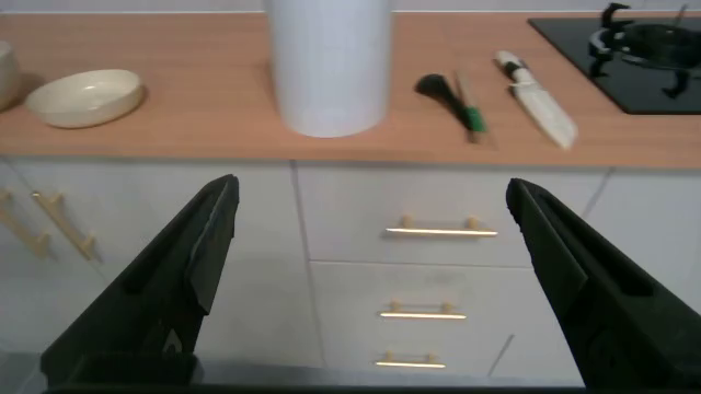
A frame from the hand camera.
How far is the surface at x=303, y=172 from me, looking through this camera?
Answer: 44.9 cm.
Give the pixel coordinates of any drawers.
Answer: x=439, y=229
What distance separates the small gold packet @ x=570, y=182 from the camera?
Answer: I can't find the small gold packet in this picture.
